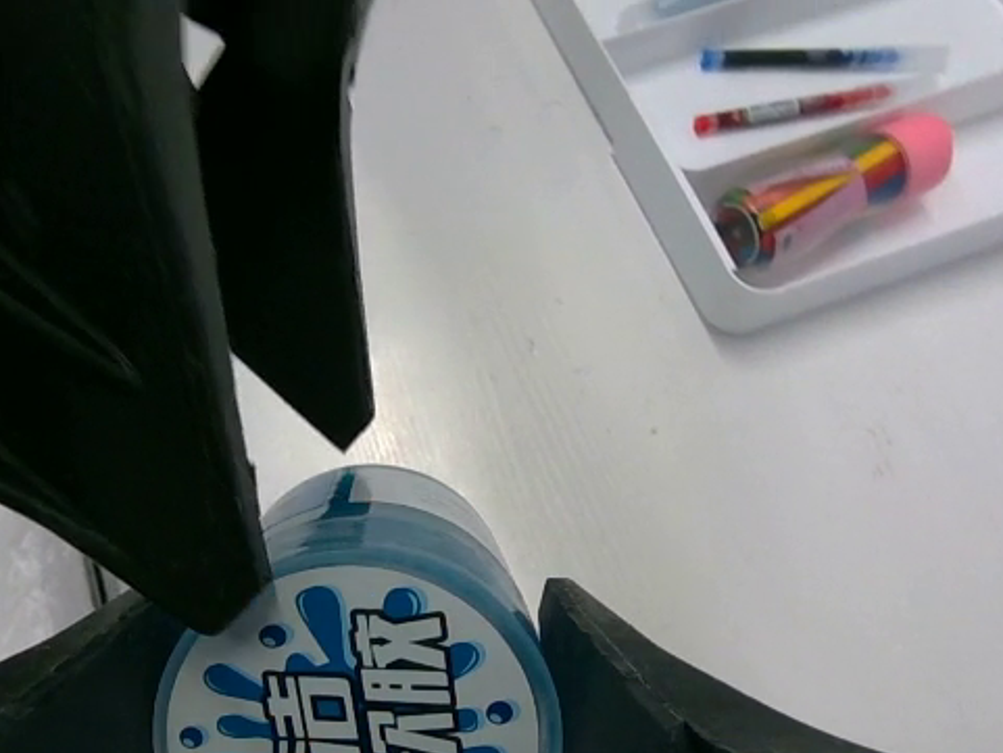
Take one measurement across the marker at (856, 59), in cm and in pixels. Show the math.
Actual size ≈ 14.4 cm
Opposite edges: (701, 59), (947, 59)
Apparent size = 947 - 701 = 246 px
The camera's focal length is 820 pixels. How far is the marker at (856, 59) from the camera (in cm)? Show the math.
Depth = focal length · actual size / apparent size = 820 · 14.4 / 246 = 48.0 cm
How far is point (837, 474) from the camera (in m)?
0.41
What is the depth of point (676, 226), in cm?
42.9
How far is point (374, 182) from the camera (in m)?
0.47
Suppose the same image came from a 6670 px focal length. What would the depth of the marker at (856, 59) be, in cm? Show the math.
Depth = focal length · actual size / apparent size = 6670 · 14.4 / 246 = 390.4 cm
